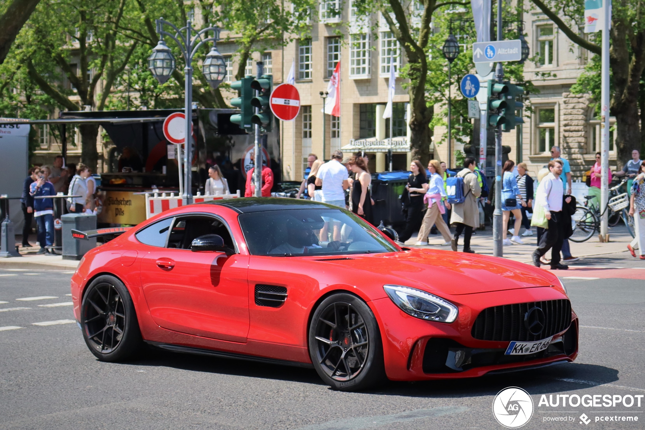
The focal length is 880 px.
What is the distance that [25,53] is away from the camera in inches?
1417

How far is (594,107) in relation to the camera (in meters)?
45.6

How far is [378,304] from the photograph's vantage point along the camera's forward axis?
5703mm

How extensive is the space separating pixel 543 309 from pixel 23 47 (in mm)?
34318

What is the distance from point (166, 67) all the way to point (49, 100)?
34.6 meters

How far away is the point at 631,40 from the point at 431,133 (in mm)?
19518

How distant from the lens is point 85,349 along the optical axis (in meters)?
8.08

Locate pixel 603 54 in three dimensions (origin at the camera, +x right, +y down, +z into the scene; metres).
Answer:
(6.36, -3.64, 19.91)

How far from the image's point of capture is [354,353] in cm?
583

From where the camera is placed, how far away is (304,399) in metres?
5.72

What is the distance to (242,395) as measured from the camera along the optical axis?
5.92 m

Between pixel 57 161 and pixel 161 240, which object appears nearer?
pixel 161 240

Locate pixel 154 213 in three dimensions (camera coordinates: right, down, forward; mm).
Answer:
(-3364, -20, 17656)

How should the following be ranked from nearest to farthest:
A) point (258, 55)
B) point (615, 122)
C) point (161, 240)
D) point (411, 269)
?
point (411, 269) → point (161, 240) → point (615, 122) → point (258, 55)

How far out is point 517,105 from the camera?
14938 millimetres

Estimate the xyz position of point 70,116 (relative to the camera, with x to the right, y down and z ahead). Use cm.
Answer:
(-655, -256, 2289)

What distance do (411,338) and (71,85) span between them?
67787 millimetres

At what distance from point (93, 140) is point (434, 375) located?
29626mm

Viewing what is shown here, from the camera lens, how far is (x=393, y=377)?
5.71 m

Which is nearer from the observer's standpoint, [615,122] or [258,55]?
[615,122]

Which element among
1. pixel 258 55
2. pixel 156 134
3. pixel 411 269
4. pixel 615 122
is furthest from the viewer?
pixel 258 55

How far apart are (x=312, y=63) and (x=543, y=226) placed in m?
43.6

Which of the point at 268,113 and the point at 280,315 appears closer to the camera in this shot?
the point at 280,315
